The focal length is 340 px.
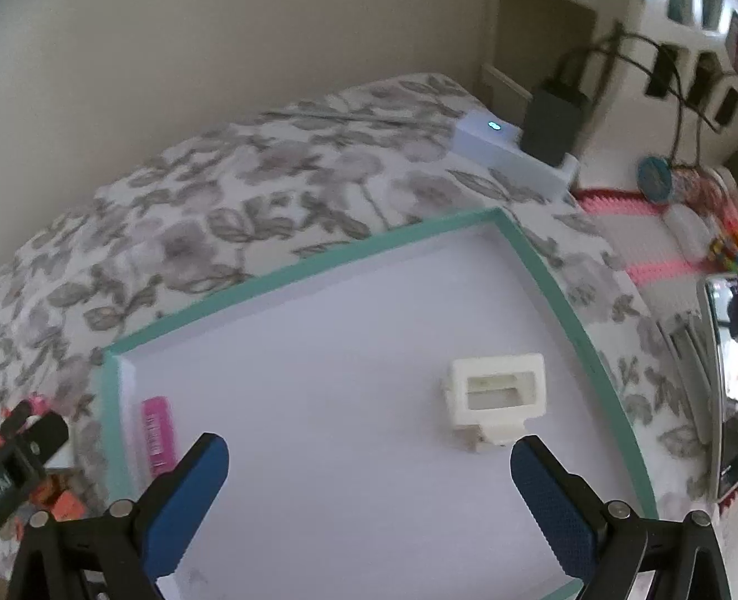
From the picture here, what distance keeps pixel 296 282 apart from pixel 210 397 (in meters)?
0.094

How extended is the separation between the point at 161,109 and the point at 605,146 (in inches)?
20.42

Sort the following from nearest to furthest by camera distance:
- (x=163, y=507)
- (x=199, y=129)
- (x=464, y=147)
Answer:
(x=163, y=507)
(x=464, y=147)
(x=199, y=129)

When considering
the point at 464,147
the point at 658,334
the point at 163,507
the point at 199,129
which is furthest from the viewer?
the point at 199,129

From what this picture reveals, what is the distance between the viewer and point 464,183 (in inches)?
10.94

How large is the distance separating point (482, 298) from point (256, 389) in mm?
157

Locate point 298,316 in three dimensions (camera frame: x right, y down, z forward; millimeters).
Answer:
(-46, 10, 220)

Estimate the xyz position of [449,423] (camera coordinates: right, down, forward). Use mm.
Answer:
(46, 69, 180)

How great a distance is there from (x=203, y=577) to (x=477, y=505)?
17.1 centimetres

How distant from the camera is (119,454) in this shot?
0.518ft

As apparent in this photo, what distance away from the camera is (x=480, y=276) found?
0.226m

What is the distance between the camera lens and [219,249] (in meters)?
0.259

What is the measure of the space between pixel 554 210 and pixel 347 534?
29.1cm

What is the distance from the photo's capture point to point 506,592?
0.413 feet

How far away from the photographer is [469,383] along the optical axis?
165mm

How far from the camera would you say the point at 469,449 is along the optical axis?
6.77 inches

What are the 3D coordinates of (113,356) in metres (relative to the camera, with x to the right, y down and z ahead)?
(-0.181, 0.034, 0.190)

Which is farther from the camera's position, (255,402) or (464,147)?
(464,147)

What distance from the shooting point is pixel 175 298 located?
24.0cm

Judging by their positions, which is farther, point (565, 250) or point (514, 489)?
point (565, 250)

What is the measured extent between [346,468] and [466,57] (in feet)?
1.831

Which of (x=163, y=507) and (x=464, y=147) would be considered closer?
(x=163, y=507)

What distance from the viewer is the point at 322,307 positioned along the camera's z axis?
0.222 meters
